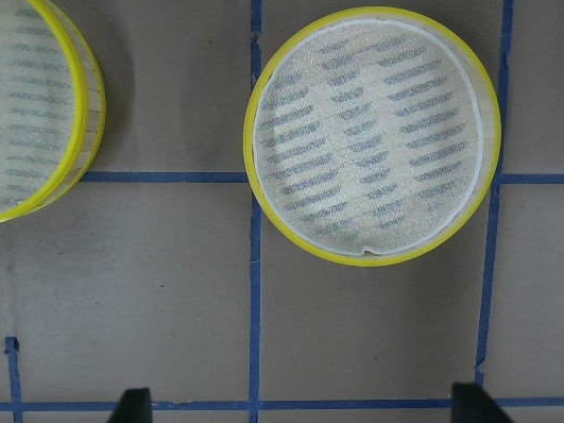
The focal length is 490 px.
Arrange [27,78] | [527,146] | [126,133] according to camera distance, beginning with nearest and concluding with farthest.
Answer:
[27,78], [126,133], [527,146]

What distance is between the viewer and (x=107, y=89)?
1.484 ft

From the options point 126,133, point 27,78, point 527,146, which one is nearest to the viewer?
point 27,78

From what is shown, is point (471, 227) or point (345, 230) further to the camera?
point (471, 227)

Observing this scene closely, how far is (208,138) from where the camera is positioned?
46.7 centimetres

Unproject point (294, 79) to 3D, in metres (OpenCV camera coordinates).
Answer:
(0.011, -0.117, 0.438)

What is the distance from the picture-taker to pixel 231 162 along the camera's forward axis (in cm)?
47.2

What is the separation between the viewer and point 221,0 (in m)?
0.451

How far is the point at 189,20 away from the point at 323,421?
419mm

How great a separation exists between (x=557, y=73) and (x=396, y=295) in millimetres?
263

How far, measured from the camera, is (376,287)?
500mm

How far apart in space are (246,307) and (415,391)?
198mm

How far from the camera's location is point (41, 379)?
1.589 ft

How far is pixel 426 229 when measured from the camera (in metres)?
0.462

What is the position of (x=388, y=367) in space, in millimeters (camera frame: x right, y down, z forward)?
(109, 161, 511)

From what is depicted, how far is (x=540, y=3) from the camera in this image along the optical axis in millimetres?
474

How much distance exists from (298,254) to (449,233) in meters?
0.142

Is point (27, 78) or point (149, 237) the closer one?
point (27, 78)

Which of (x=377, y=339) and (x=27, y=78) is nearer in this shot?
(x=27, y=78)

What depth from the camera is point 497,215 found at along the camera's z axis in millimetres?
499

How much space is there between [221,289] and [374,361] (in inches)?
6.87

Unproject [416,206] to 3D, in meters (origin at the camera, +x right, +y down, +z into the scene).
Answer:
(0.125, -0.004, 0.464)

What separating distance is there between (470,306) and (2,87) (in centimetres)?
48.5
